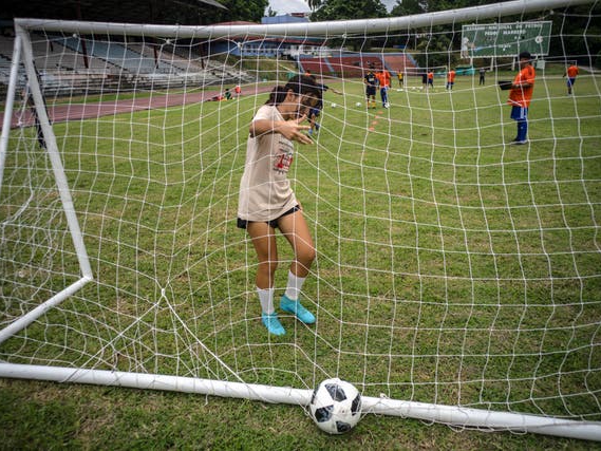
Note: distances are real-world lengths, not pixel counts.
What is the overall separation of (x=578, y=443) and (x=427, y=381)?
777 mm

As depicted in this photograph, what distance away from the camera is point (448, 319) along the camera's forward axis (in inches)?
114

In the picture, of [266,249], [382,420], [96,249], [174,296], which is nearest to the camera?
[382,420]

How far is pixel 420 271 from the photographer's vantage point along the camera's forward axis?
352 cm

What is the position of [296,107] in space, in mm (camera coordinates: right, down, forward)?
(-28, -776, 2471)

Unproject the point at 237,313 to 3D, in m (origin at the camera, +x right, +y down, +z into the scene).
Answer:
(-0.51, 0.70, 3.01)

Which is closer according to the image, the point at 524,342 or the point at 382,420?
the point at 382,420

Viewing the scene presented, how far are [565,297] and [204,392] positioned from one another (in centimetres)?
290

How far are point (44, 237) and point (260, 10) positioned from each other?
56744 mm

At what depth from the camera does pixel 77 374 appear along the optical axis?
2.37 meters

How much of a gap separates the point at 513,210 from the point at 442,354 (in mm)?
2944

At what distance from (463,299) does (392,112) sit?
1112 centimetres

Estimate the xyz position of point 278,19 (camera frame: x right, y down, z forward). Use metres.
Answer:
(-3.39, -31.38, 57.41)

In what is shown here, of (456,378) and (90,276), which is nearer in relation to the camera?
(456,378)

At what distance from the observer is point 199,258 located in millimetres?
3834

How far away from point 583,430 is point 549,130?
9366 mm

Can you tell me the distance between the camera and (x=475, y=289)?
326 centimetres

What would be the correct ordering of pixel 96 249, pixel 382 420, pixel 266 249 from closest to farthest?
pixel 382 420 → pixel 266 249 → pixel 96 249

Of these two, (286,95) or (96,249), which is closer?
(286,95)

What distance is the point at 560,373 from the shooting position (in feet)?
7.77

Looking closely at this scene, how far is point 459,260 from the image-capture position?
145 inches

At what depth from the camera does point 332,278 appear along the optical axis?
11.4 feet

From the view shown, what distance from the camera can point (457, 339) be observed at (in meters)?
2.70
